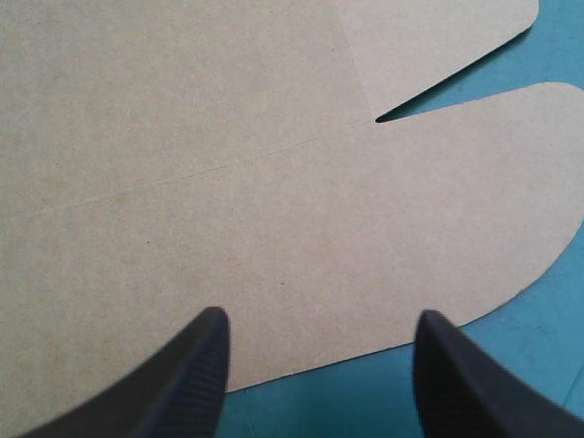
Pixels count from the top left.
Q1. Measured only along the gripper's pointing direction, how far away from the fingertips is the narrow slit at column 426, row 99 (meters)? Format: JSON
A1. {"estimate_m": 0.140}

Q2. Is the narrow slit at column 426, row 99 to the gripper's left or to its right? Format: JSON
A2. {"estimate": "right"}

